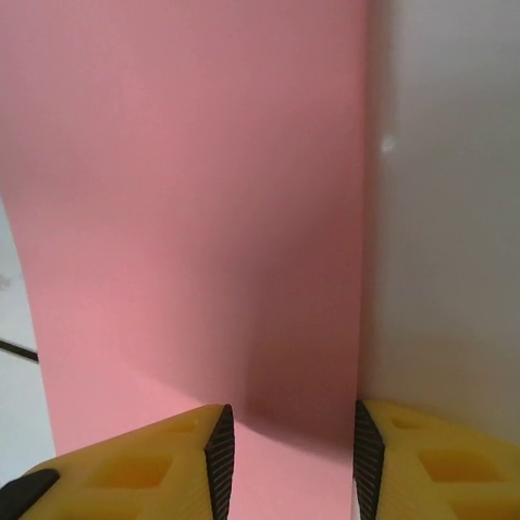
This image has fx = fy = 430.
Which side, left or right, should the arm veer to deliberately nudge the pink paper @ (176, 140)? left
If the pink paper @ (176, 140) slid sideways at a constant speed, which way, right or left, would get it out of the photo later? right
